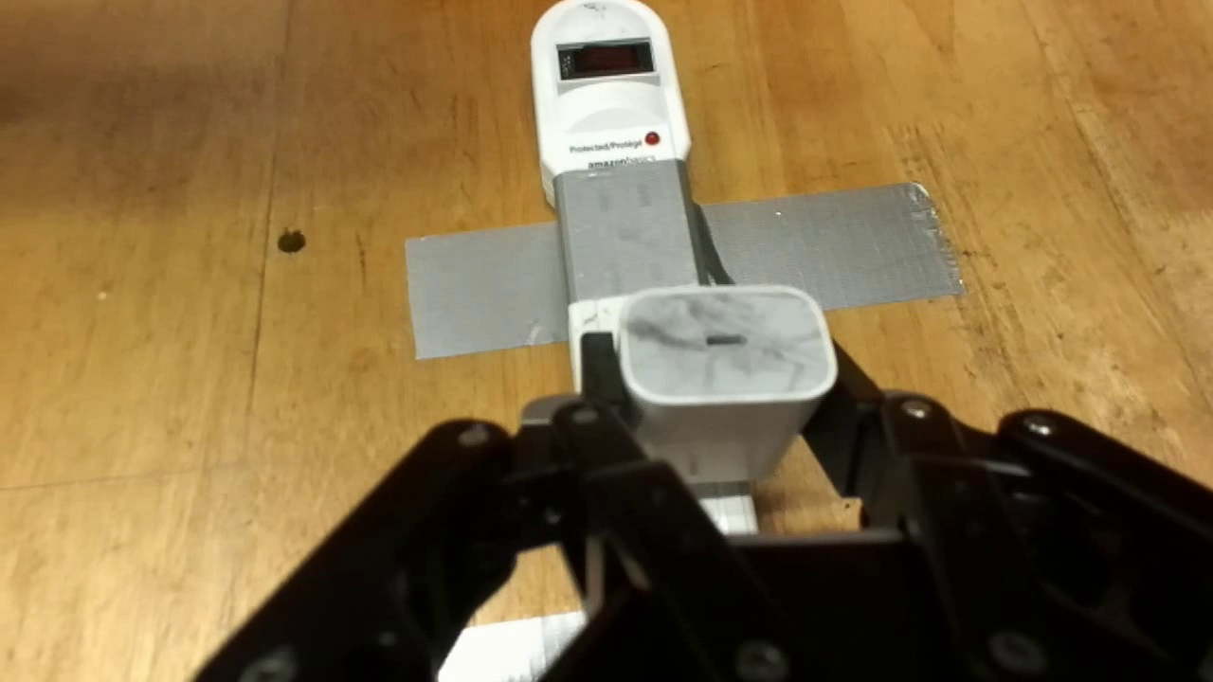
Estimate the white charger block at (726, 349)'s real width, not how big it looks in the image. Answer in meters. roughly 0.041 meters
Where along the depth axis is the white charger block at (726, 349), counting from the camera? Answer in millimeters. roughly 141 millimeters
